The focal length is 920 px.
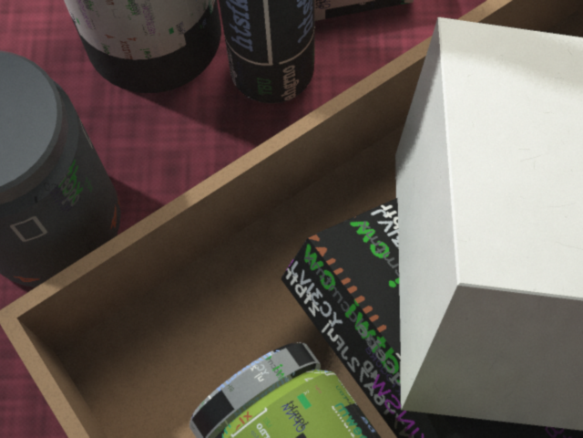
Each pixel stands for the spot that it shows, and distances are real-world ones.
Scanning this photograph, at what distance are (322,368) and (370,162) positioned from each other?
0.128 m

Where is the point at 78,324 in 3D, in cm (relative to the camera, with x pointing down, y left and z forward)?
(5.7, 11.6, 50.4)

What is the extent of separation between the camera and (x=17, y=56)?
44.0 centimetres

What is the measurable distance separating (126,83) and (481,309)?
302mm

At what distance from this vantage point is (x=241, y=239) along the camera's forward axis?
1.767 ft

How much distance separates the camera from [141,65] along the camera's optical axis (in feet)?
1.798

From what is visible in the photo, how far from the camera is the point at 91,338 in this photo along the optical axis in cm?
51.9

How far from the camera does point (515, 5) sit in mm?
519

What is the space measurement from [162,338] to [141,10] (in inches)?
7.08

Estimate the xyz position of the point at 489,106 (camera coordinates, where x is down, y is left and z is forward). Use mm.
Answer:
(-50, -88, 411)

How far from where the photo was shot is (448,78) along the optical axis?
16.51 inches

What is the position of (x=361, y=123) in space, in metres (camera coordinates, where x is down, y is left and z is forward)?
(-0.054, -0.039, 0.521)

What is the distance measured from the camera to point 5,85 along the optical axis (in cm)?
43.4

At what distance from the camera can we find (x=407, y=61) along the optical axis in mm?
497

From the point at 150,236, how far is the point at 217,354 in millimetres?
85

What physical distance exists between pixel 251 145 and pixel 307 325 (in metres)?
0.118

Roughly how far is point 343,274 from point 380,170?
119 mm

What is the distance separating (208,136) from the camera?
1.861ft
